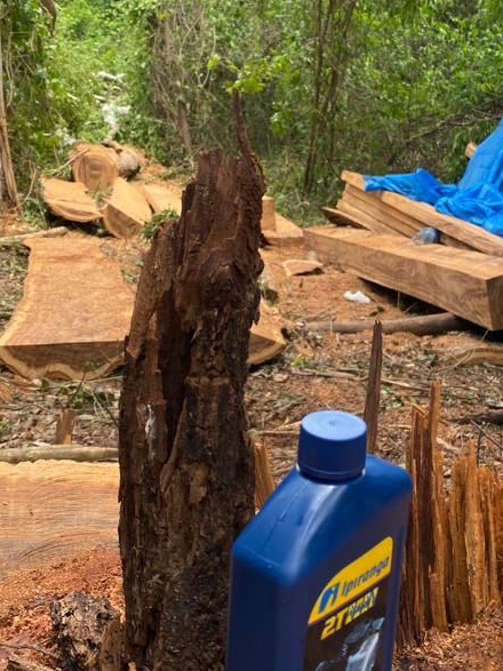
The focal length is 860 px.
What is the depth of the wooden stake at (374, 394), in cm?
138.9
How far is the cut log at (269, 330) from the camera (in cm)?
437.1
